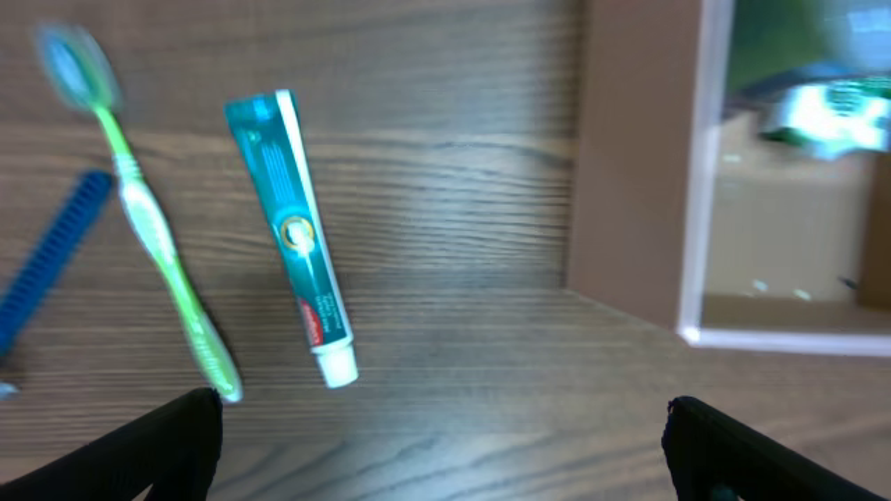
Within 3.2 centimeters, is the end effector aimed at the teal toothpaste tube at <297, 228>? No.
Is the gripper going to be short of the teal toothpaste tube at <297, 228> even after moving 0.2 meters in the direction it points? No.
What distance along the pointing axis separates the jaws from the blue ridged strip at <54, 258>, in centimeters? 12 centimeters.
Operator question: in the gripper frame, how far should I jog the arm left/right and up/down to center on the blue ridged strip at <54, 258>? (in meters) 0.18 meters to the left and 0.02 meters down.
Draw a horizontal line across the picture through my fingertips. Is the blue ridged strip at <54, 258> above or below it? Above.
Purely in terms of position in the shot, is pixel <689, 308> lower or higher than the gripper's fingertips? Higher.
